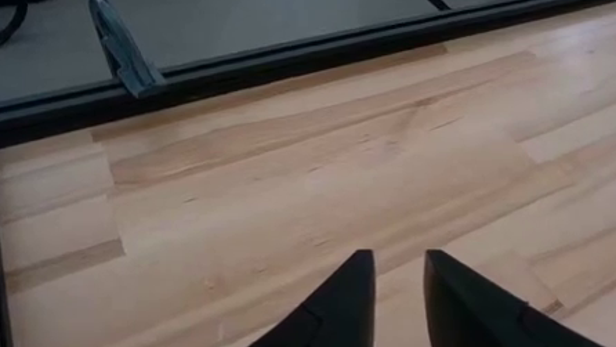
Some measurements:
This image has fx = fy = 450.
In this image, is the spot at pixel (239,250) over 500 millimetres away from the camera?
no

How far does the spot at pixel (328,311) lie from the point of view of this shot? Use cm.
It's about 7 centimetres away.

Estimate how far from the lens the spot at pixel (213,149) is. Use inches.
The camera is 12 inches from the spot at pixel (213,149).

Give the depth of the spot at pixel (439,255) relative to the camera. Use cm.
That's 10 centimetres.

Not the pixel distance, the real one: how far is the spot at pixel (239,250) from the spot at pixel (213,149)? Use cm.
About 8 centimetres, straight-line.

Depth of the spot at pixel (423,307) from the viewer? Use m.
The camera is 0.23 metres from the spot at pixel (423,307).

